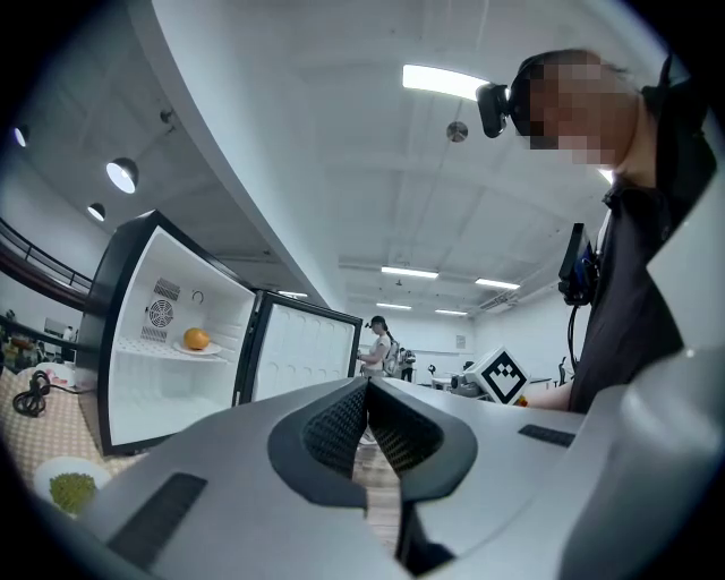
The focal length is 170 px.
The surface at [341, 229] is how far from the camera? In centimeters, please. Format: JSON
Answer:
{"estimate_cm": 351.1}
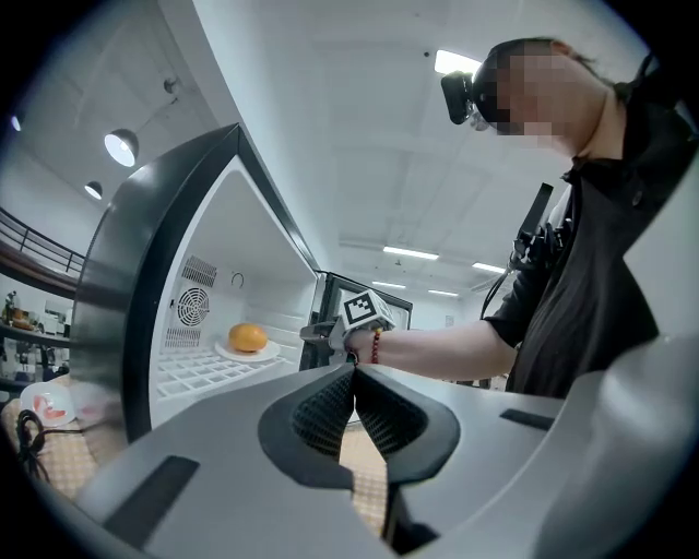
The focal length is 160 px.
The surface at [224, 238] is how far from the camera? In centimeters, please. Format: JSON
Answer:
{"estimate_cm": 23.5}
